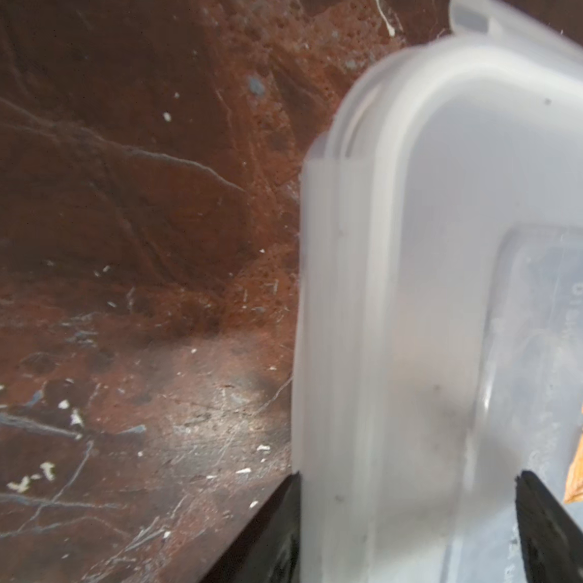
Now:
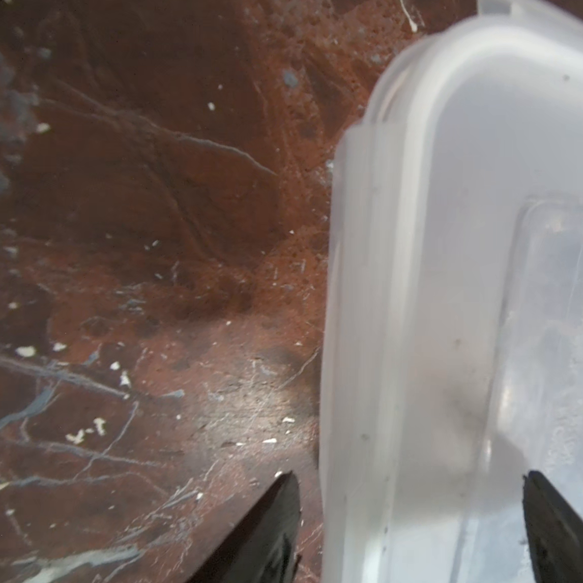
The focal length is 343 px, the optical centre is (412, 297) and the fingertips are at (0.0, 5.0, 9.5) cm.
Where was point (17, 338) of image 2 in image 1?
out of view
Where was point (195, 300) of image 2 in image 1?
[155, 329]
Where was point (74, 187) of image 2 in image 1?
[6, 210]
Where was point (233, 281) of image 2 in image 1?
[197, 305]
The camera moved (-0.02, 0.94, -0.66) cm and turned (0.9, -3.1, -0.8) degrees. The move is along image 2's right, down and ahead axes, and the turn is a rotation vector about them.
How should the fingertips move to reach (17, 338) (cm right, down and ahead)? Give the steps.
Same point in image 1: out of view, so can't triangulate
Depth ≈ 10.6 cm
Right of the camera = (x - centre x) * depth / focal length = (17 - 412) * 10.6 / 343 = -12.2 cm
Down from the camera = (y - centre y) * depth / focal length = (338 - 297) * 10.6 / 343 = 1.3 cm
Offset = (right, down, depth) - fingertips = (-12.2, 1.3, 10.6) - (0.0, 5.0, 9.5) = (-12.2, -3.7, 1.1) cm
Between the fingers? no
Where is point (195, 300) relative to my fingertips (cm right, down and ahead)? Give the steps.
Same point in image 1: (155, 329)
Lens distortion: small
With the camera's turn undone = (155, 329) rotated by (-0.9, 3.1, 0.8) degrees = (182, 330)
Parallax in y = 330 - 300 = 30 px
Pixels from centre = 330 - 297 = 33 px
Depth = (focal length * move down - pixels from centre * move ahead) / parallax = (343 * 0.94 - 33 * (-0.66)) / 30 = (322.42 - (-21.78)) / 30 = 344.2 / 30 = 11.5 cm
Right of the camera = (x - centre x) * depth / focal length = (195 - 412) * 11.5 / 343 = -7.3 cm
Down from the camera = (y - centre y) * depth / focal length = (300 - 297) * 11.5 / 343 = 0.1 cm
Offset = (right, down, depth) - fingertips = (-7.3, 0.1, 11.5) - (0.0, 5.0, 9.5) = (-7.3, -4.9, 2.0) cm
Between the fingers? no
